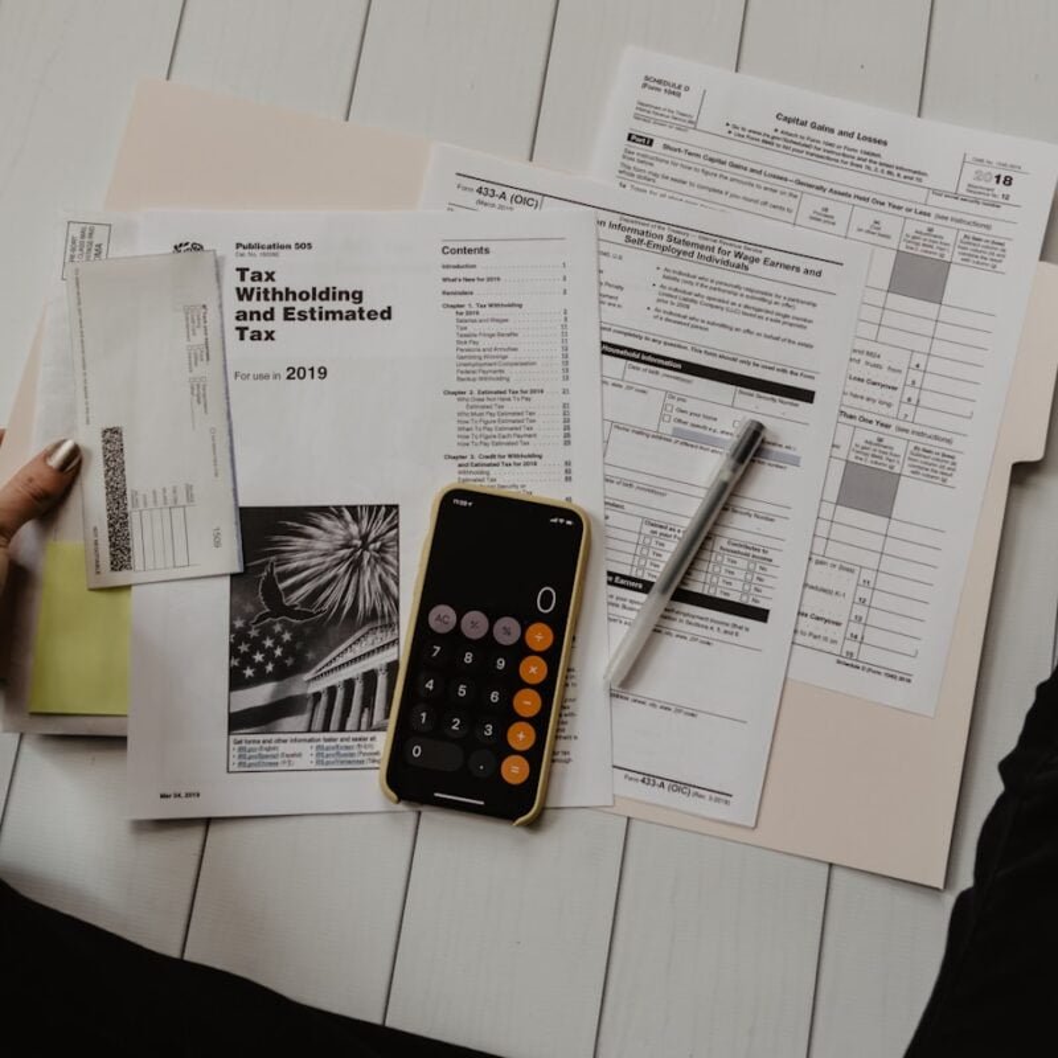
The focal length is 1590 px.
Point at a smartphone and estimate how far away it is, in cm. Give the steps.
Position in the image: (486, 653)
Opposite edges: (459, 810), (515, 492)
Apparent size = sqrt((515 - 459)^2 + (810 - 492)^2) = 323 px
True size ≈ 14.3 cm
Distance = focal length * true size / apparent size = 1590 * 14.3 / 323 = 70.4 cm
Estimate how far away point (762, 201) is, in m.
0.74
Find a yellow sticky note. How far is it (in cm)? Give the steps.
Position in the image: (80, 640)
Opposite edges: (70, 542), (86, 713)
Apparent size = sqrt((86 - 70)^2 + (713 - 542)^2) = 172 px
True size ≈ 7.6 cm
Distance = focal length * true size / apparent size = 1590 * 7.6 / 172 = 70.3 cm
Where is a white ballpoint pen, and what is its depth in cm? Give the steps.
Position in the image: (685, 549)
Opposite edges: (611, 684), (759, 422)
Apparent size = sqrt((759 - 611)^2 + (684 - 422)^2) = 301 px
True size ≈ 13.5 cm
Distance = focal length * true size / apparent size = 1590 * 13.5 / 301 = 71.3 cm
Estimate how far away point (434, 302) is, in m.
0.73
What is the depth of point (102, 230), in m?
0.73
